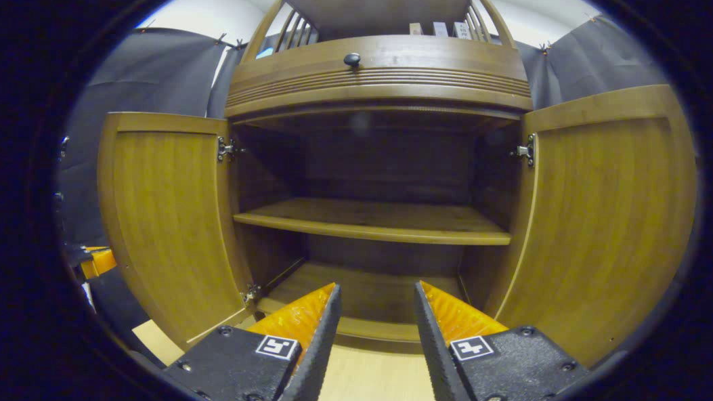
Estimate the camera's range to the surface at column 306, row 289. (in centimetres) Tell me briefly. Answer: Roughly 65.5 cm from the viewpoint.
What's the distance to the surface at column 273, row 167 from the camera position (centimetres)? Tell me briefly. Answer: Roughly 58.1 cm from the viewpoint.
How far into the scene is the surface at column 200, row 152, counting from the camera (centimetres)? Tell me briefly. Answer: Looks like 34.4 cm.
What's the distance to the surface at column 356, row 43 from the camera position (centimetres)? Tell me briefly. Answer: Close to 30.0 cm.
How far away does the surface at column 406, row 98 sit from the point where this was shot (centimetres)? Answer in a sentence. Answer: That's 29.3 cm.
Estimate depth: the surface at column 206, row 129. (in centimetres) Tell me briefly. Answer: 34.3 cm or so.
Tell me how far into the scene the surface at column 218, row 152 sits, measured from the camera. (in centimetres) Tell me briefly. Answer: 38.3 cm from the camera.
